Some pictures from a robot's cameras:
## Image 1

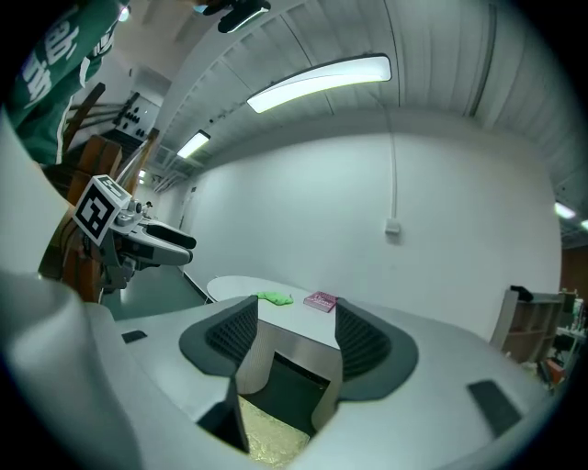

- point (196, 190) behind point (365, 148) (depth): 1.57 m.
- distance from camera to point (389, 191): 0.85 m.
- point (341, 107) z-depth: 1.12 m.
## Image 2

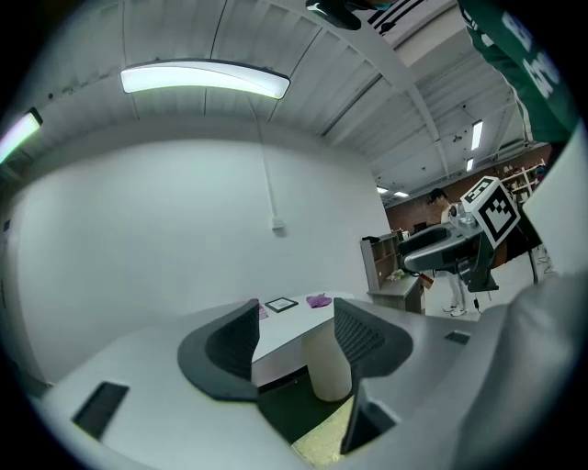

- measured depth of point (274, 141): 1.27 m.
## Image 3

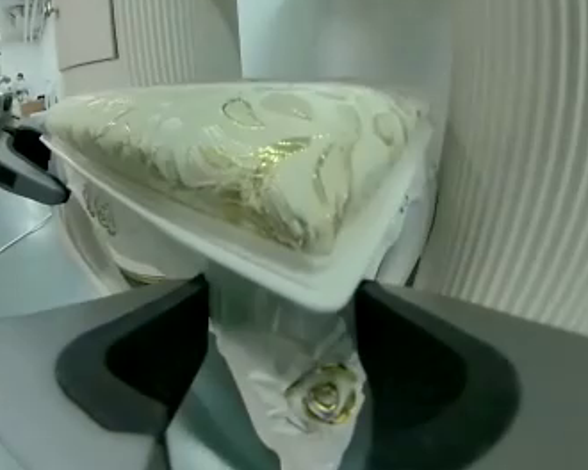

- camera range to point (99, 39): 0.29 m.
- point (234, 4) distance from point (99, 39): 0.28 m.
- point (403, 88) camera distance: 0.52 m.
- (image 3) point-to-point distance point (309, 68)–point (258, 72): 0.20 m.
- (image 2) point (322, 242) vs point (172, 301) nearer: Point (172, 301).
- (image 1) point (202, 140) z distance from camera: 1.56 m.
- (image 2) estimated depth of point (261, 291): 0.92 m.
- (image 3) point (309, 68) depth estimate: 0.63 m.
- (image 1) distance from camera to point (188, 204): 2.64 m.
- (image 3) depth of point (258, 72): 0.73 m.
